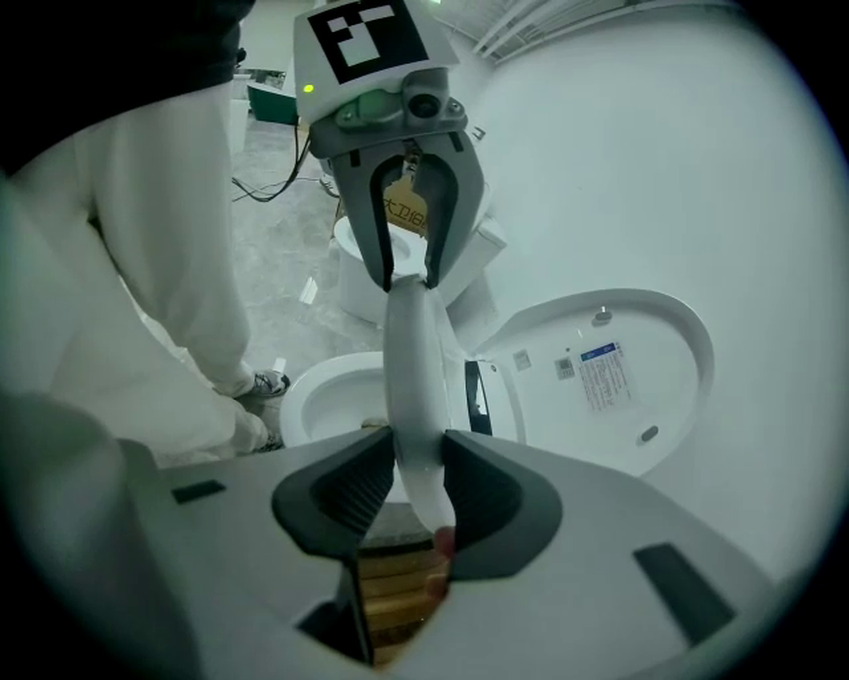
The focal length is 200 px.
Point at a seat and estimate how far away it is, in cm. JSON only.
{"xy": [415, 353], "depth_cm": 11.5}
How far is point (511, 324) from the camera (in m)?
0.500
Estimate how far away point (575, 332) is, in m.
0.407
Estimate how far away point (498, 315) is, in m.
0.825
